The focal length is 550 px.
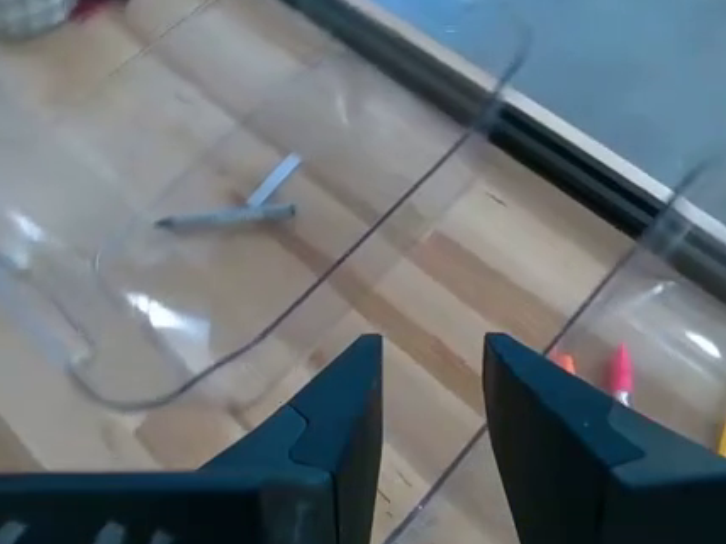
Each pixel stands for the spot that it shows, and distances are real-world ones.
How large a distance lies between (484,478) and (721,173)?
238 millimetres

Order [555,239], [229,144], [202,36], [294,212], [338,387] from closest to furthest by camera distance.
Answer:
[338,387] < [555,239] < [294,212] < [229,144] < [202,36]

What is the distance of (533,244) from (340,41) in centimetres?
20.7

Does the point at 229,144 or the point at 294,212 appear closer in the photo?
the point at 294,212

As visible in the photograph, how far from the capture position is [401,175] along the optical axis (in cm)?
35.8

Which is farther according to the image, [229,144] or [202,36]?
[202,36]

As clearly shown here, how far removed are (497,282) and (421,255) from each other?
0.160 ft

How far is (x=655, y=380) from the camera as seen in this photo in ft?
0.97

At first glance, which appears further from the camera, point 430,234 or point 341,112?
point 341,112

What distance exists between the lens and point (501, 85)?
1.235 feet

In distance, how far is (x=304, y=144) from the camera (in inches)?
14.68

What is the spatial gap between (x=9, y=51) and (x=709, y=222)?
0.51m

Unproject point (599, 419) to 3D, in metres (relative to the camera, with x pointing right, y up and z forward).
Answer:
(0.030, -0.019, 0.069)

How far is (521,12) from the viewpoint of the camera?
15.80 inches

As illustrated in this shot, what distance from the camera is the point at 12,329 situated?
1.122 feet

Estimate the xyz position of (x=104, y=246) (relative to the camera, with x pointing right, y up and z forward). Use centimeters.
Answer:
(-16.5, 1.6, 35.8)

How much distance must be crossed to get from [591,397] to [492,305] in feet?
0.82

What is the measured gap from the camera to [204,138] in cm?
38.2

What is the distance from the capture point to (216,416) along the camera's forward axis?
313 mm

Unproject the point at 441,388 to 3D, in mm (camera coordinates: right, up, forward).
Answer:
(44, -65, 307)

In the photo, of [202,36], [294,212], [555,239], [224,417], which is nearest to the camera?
[224,417]

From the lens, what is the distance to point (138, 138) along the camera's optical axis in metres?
0.39

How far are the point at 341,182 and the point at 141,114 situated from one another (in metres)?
0.16
